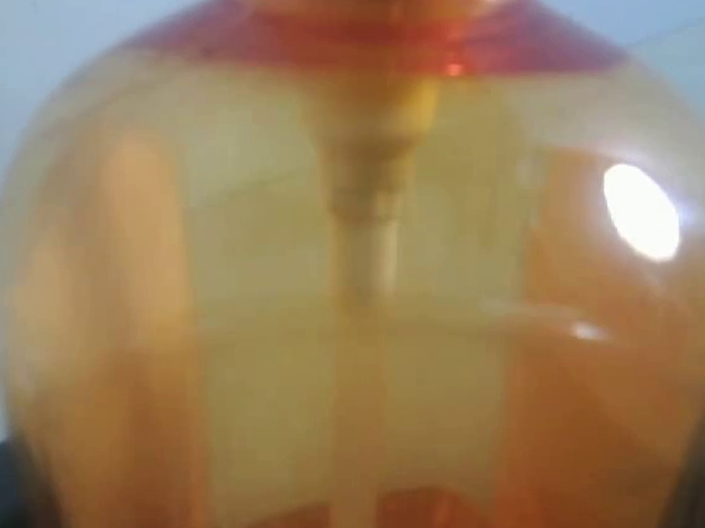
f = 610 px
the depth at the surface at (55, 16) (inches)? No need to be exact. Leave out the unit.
16
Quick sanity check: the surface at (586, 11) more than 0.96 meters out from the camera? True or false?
false
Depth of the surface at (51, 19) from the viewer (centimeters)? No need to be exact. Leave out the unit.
40
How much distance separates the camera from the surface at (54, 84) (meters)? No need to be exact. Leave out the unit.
0.43
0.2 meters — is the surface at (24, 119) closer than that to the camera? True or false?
false
